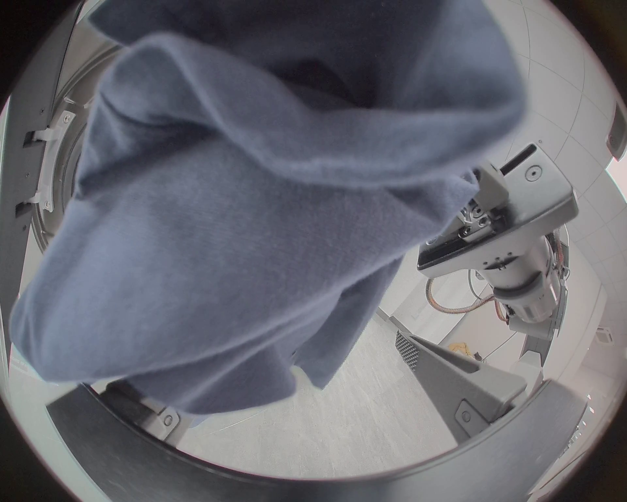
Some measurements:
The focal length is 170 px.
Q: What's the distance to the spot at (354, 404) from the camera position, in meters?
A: 0.618 meters
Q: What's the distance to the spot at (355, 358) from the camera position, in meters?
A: 0.990 meters
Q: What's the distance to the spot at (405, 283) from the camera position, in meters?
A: 1.977 meters
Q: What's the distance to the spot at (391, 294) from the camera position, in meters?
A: 2.070 meters
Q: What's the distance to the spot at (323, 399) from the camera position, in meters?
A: 0.571 meters
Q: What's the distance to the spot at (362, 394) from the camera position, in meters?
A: 0.712 meters
